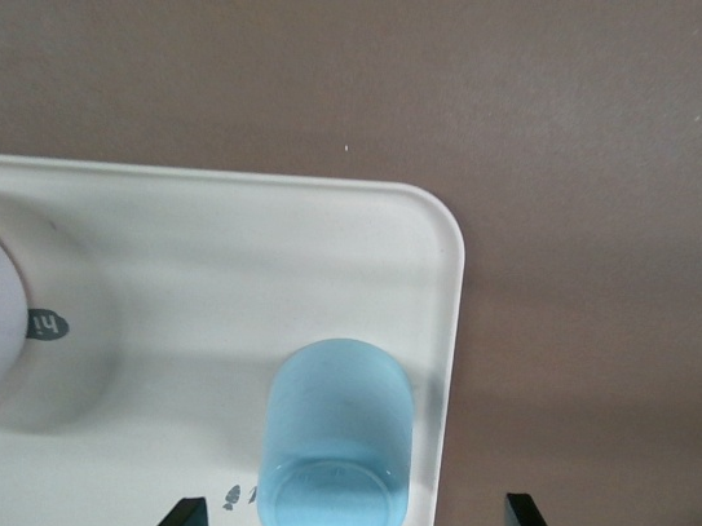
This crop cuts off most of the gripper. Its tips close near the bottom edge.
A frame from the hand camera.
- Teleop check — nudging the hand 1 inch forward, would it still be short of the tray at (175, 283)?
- Yes.
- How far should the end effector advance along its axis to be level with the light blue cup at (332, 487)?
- 0.3 inches.
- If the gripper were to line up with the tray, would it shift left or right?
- Left.
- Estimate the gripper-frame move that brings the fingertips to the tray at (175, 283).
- 3.6 inches left / 2.8 inches up / 3.1 inches forward.
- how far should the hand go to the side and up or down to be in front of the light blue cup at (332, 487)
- 0.4 inches left / 0.1 inches up.
